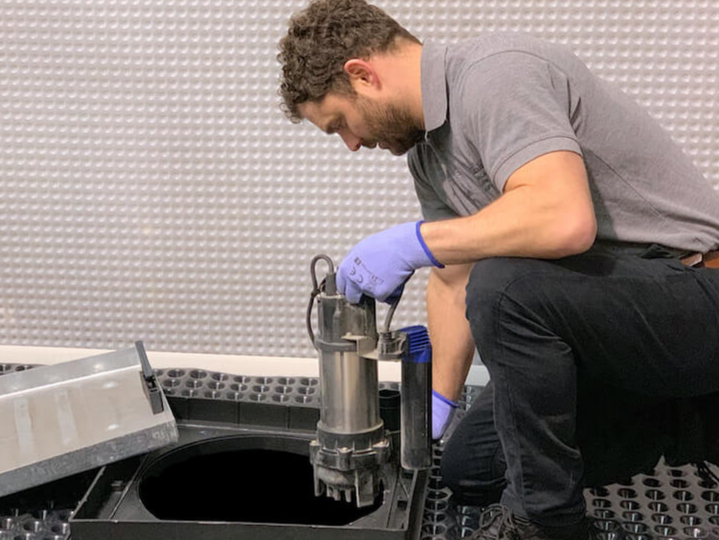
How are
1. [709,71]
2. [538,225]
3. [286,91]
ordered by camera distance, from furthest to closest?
[709,71] → [286,91] → [538,225]

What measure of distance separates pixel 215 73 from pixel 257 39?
0.41 feet

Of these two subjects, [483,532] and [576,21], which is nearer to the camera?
[483,532]

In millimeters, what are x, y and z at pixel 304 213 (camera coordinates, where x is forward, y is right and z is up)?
(2261, -132, 136)

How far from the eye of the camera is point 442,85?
1413mm

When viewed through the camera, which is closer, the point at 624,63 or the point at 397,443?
the point at 397,443

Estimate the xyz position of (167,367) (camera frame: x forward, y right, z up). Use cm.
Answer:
(231, -48, -24)

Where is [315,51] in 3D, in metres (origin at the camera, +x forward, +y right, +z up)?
(1.43, -0.07, 0.33)

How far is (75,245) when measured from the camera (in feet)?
7.62

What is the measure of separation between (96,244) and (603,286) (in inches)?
54.9

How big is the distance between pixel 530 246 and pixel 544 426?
26cm

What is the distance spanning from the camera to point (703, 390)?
56.5 inches

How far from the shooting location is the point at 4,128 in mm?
2259

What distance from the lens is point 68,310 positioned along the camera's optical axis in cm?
237

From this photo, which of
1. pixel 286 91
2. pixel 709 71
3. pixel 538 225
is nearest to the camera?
pixel 538 225

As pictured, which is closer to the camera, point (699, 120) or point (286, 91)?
point (286, 91)

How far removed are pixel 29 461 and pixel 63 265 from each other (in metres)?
0.84

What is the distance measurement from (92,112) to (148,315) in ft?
1.70

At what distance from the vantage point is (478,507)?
1.62 metres

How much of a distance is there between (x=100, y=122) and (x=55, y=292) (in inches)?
17.8

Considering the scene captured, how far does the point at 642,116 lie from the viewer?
57.5 inches

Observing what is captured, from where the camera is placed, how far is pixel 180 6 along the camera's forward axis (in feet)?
7.08

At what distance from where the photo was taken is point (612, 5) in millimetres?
2064
